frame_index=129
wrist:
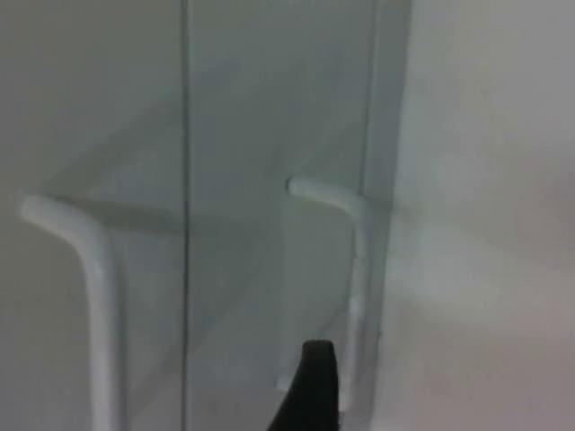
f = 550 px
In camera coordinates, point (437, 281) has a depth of 203 mm.
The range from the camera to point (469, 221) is 193 mm.
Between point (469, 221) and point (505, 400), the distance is 63 mm.
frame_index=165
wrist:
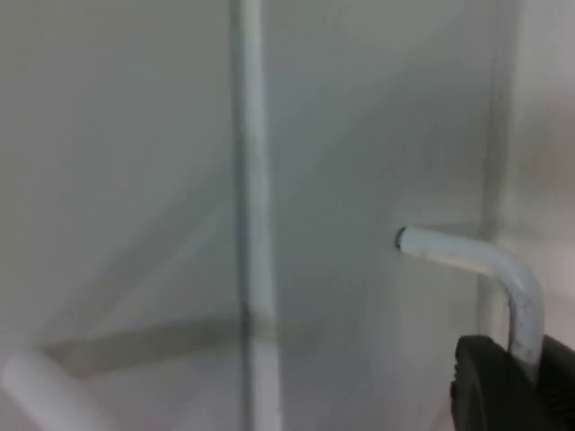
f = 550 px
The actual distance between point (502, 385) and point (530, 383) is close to 6 mm.
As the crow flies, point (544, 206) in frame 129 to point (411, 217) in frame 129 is 47 mm.
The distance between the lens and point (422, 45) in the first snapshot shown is 198 mm.
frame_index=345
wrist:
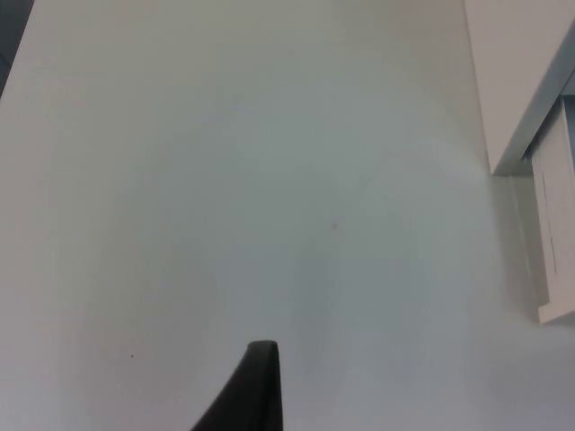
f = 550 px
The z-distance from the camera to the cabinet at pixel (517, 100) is 379 mm.
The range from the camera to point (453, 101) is 474 mm.
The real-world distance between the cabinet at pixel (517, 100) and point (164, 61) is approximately 308 mm.
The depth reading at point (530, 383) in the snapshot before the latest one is 97 mm.
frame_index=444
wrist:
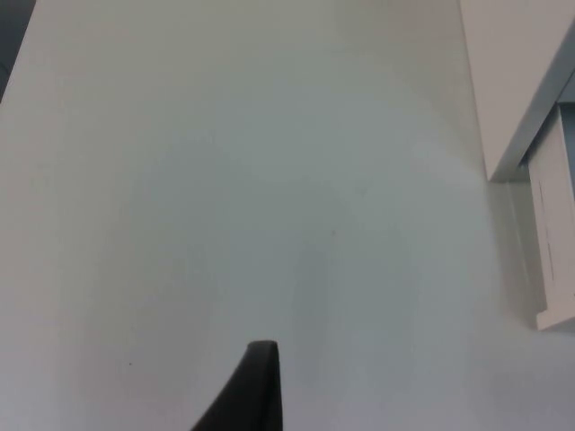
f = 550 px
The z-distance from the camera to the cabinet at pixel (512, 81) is 381 mm.
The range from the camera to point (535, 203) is 403 mm.
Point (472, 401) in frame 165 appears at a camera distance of 105 mm.
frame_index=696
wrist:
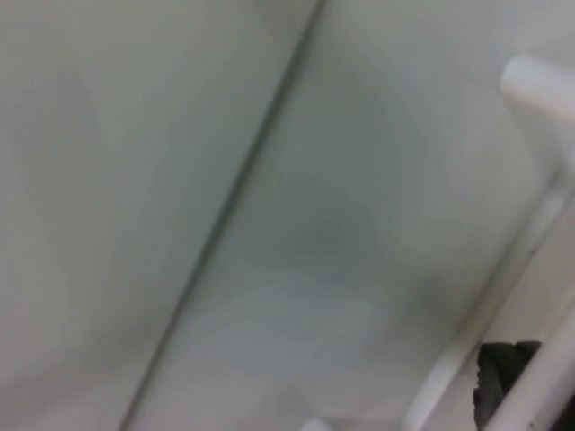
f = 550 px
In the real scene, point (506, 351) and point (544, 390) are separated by 16 mm, point to point.
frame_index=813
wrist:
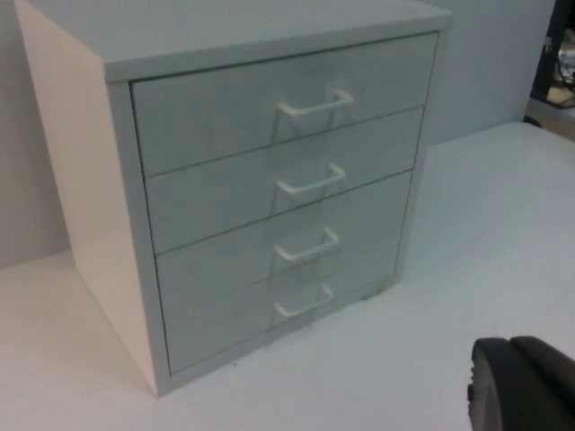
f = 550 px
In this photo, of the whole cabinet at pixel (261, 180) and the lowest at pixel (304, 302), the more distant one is the lowest.
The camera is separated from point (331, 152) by 537 mm.
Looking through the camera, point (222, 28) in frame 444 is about 533 mm away.
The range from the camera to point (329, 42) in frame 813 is 466 mm.
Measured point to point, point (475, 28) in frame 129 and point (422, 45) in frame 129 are 20 mm apart.
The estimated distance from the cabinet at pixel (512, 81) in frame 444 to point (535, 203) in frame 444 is 90 mm.
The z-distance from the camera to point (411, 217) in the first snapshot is 208 mm.
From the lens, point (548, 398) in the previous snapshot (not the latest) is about 90 mm away.
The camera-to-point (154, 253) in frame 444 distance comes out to 428 mm.
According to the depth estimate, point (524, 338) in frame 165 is 110 mm from the camera.
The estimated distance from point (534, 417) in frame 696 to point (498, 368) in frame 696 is 18 mm.
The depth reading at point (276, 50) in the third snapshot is 510 mm.
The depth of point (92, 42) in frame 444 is 533 mm.
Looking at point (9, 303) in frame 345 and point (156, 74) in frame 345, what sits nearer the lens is point (9, 303) in frame 345.
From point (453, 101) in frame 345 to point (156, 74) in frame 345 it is 265 mm.
